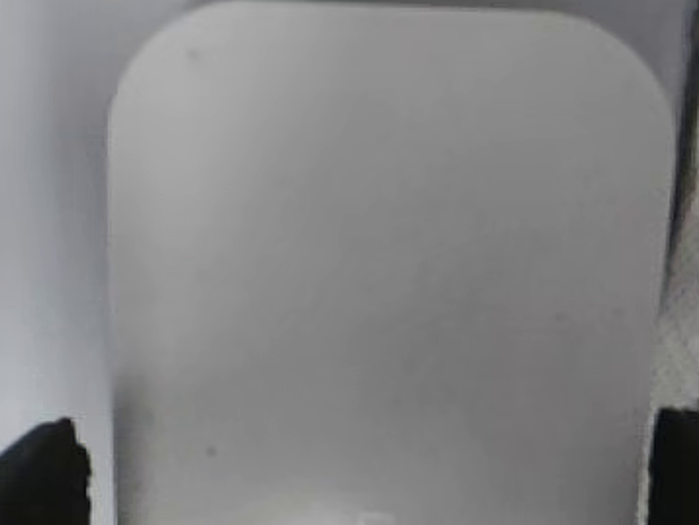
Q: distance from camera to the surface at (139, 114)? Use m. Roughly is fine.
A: Approximately 0.11m.
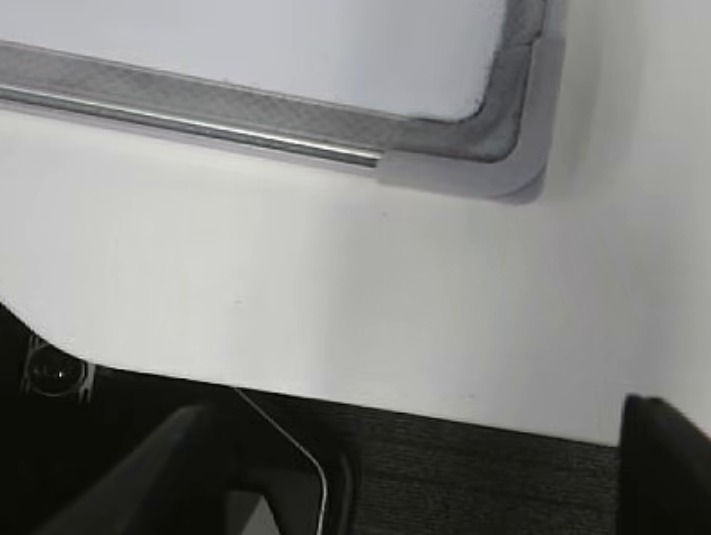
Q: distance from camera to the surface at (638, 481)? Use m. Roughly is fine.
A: Approximately 0.11m.
